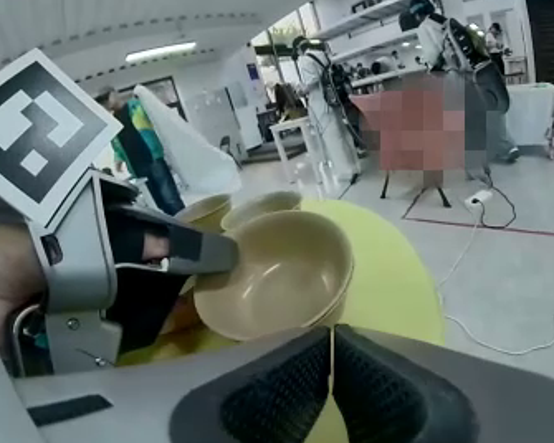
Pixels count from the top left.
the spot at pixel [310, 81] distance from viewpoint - 7.4 ft
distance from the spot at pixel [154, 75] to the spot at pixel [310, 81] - 14.2 ft
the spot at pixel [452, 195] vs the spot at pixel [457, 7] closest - the spot at pixel [452, 195]
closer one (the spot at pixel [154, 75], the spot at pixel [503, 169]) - the spot at pixel [503, 169]
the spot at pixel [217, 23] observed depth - 12.8 ft
